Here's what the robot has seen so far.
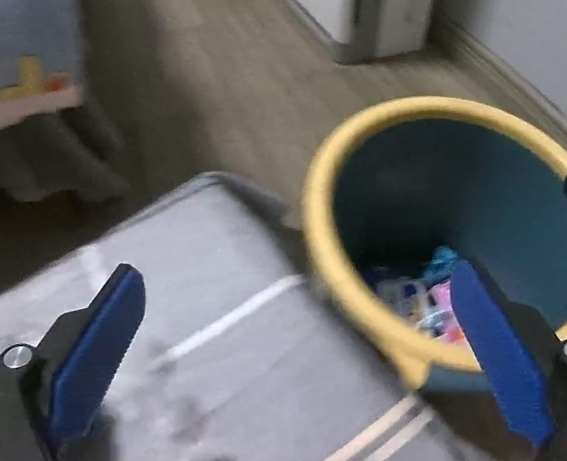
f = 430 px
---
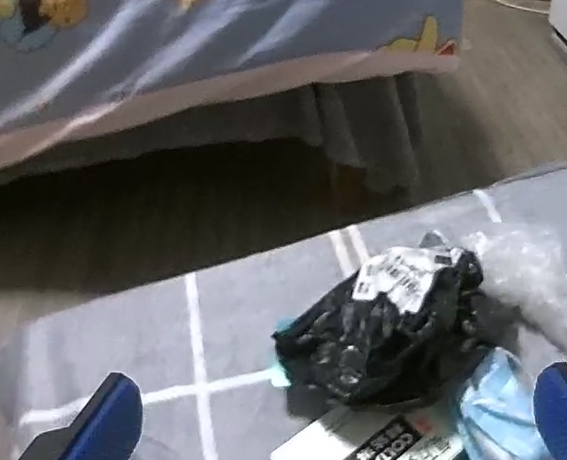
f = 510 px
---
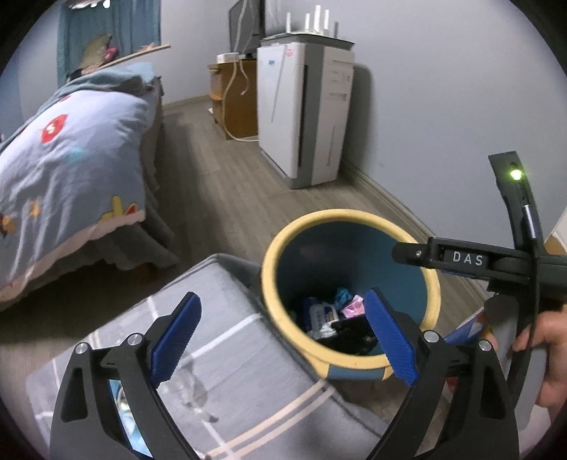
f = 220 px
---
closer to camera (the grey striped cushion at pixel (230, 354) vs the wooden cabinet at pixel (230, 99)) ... The grey striped cushion
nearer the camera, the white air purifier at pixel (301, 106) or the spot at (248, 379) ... The spot at (248, 379)
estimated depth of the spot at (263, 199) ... 815 millimetres
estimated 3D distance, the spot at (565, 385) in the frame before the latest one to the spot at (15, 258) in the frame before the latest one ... 821 millimetres
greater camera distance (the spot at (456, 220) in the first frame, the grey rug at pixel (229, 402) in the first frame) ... The spot at (456, 220) in the first frame
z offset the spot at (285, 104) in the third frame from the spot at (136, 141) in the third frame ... 374 millimetres
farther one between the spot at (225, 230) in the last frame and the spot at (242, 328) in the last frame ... The spot at (225, 230) in the last frame
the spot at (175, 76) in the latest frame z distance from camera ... 1922 millimetres
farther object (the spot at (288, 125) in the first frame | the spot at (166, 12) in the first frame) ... The spot at (166, 12) in the first frame
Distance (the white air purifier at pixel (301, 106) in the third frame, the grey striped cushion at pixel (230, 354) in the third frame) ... 705 millimetres
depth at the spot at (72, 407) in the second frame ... 315 millimetres
